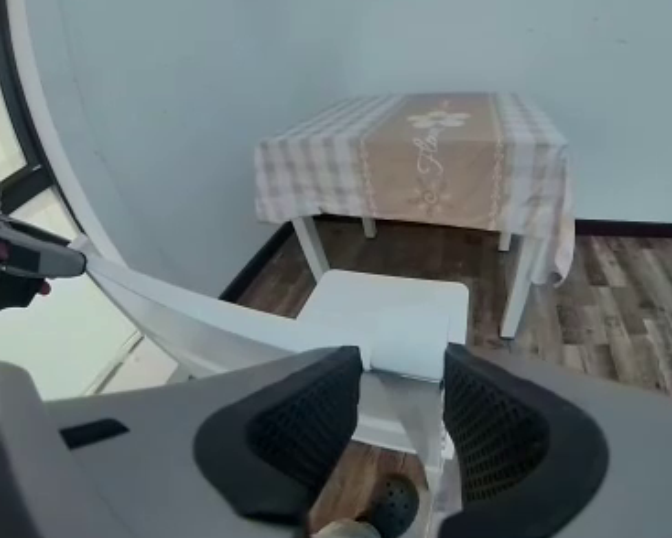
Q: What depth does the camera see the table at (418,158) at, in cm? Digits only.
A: 55.2
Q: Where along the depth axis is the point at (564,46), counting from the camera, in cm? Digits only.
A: 58.5
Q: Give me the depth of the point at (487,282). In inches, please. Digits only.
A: 42.6
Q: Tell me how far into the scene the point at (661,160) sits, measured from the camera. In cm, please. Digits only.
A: 62.9
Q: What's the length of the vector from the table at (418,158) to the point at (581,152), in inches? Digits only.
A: 37.2
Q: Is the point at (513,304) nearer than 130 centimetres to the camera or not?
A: yes
